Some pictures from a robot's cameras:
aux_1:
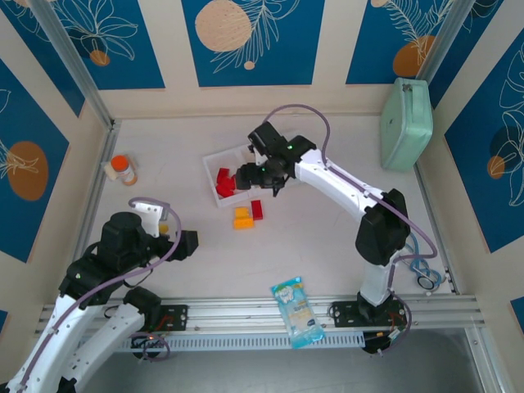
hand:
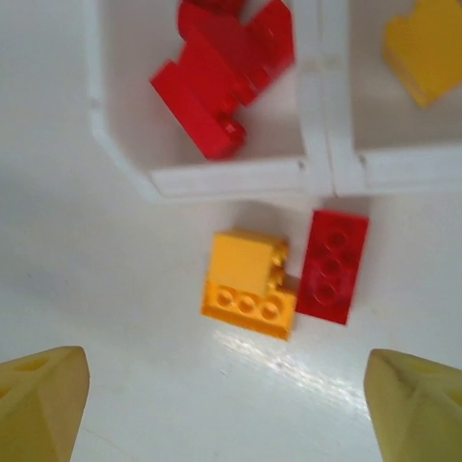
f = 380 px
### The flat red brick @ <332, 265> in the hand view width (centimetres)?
Approximately 3.1 cm.

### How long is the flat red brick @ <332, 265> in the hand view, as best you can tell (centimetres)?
Approximately 6.4 cm.

